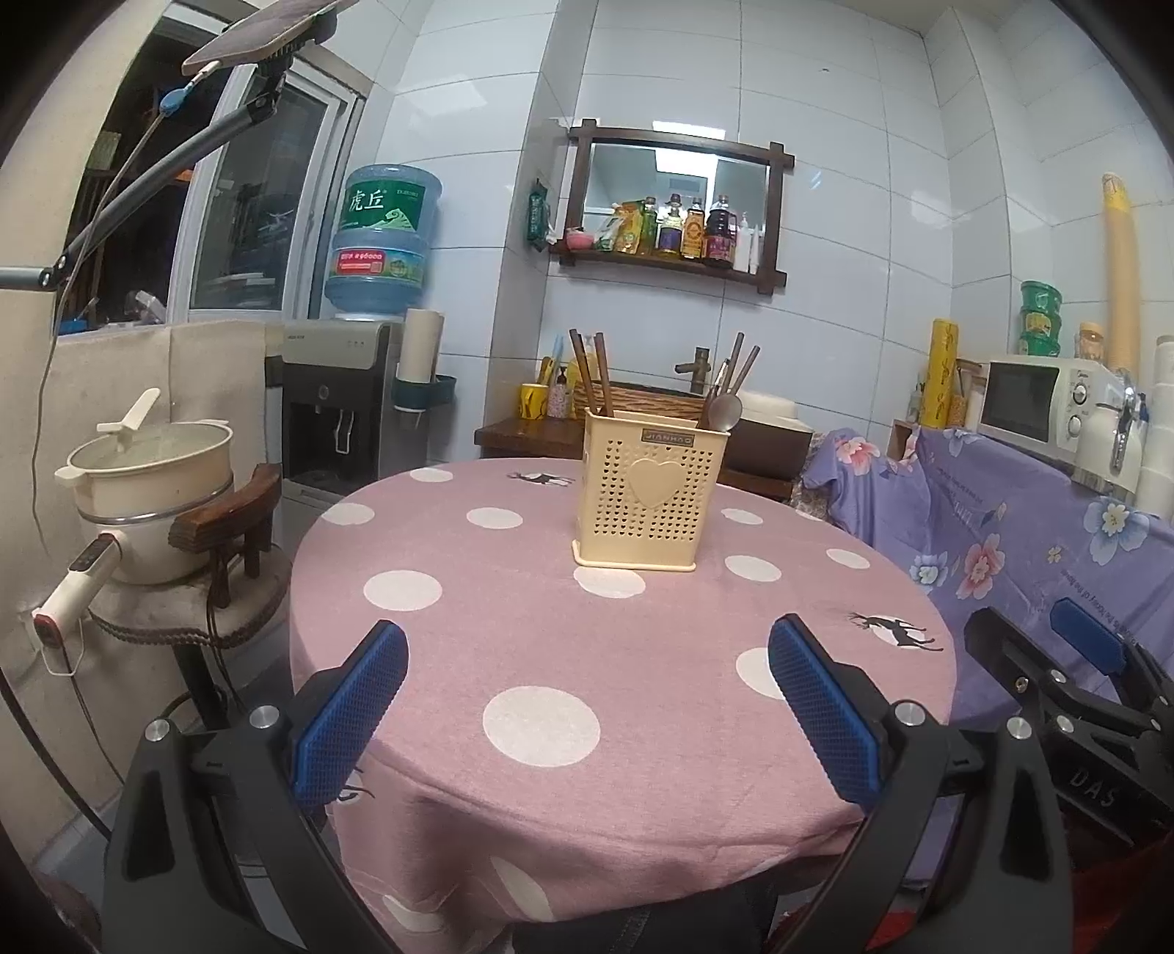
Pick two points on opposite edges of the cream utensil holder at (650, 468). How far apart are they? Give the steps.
True size: about 13.1 cm
Edges: (582, 485), (708, 499)
Size in pixels = sqrt((708 - 582)^2 + (499 - 485)^2) = 127 px
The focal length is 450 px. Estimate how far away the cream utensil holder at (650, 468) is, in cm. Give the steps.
Depth = focal length * true size / size in pixels = 450 * 13.1 / 127 = 46.4 cm
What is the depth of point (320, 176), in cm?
84.3
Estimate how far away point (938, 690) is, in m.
0.276
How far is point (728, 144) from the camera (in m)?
1.120
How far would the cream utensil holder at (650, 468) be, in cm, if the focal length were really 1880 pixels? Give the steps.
Depth = focal length * true size / size in pixels = 1880 * 13.1 / 127 = 193.9 cm
